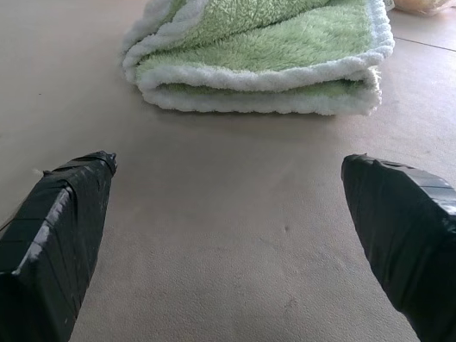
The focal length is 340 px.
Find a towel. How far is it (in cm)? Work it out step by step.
Position in the image: (264, 19)
Edges: (142, 17), (388, 23)
Apparent span = √((388 − 142)² + (23 − 17)²) = 246 px
Actual span ≈ 12.4 cm
Distance = focal length × actual span / apparent span = 340 × 12.4 / 246 = 17.1 cm
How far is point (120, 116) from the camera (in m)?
0.163
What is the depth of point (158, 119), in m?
0.163
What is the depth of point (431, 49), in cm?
24.9
